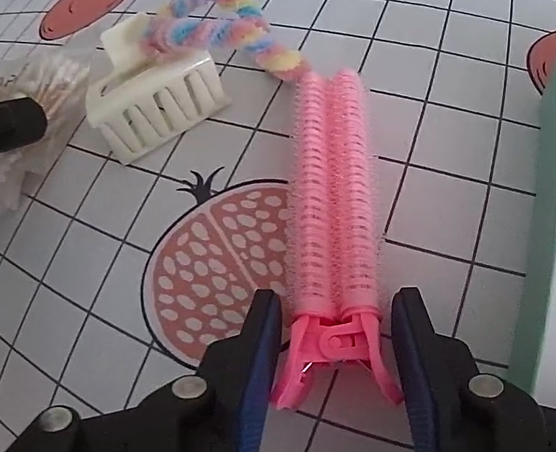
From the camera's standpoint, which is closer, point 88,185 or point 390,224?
point 390,224

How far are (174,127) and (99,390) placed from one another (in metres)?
0.10

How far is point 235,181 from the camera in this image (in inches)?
6.40

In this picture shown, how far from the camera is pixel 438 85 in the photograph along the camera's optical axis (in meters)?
0.16

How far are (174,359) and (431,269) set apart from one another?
86 mm

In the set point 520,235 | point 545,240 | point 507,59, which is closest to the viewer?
point 545,240

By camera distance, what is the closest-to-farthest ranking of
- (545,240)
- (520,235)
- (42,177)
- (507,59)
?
(545,240) < (520,235) < (507,59) < (42,177)

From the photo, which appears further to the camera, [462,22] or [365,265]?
[462,22]

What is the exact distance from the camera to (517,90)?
0.15m

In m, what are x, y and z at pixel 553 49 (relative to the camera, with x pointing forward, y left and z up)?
(0.158, -0.118, 0.075)

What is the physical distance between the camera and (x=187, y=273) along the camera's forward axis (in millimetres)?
151

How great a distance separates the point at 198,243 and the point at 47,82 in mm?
100

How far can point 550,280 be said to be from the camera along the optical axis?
92mm

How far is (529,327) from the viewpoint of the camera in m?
0.10

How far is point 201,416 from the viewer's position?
0.255 feet

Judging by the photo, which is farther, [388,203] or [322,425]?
[388,203]

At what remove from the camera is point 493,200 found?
138 millimetres

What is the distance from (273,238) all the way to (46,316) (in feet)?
0.31

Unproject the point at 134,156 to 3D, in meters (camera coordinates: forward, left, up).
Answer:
(0.172, 0.057, 0.026)

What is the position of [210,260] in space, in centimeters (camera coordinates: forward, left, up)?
(15.1, 2.3, -1.2)

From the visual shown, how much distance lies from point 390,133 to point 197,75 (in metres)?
0.07

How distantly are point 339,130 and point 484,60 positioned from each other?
0.257 ft

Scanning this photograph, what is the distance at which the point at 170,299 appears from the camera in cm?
14.8
